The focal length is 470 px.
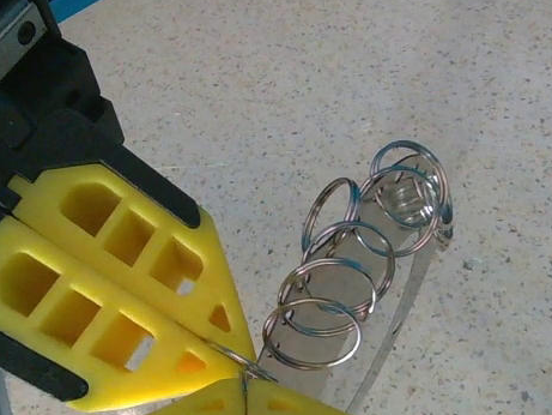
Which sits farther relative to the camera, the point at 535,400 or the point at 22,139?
the point at 535,400

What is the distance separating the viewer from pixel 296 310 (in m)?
0.114

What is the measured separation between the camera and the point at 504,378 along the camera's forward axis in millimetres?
237

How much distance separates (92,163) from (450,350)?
0.216 meters

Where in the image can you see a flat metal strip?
(406,300)

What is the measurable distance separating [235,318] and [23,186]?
0.175 feet

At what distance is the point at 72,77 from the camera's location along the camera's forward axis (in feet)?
0.423

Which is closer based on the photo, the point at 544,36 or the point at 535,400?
the point at 535,400

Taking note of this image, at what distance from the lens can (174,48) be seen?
0.435 metres

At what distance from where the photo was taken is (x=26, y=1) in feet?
0.370

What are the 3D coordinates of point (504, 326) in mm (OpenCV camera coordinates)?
(119, 62, 250)

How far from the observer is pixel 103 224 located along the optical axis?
9.8 cm

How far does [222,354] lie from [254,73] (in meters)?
0.324

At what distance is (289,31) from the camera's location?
41.2 centimetres

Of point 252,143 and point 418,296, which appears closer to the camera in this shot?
point 418,296

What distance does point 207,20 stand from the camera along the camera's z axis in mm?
447

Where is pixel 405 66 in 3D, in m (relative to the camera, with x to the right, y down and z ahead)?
(0.096, -0.105, 0.362)

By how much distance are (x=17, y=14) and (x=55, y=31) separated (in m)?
0.014
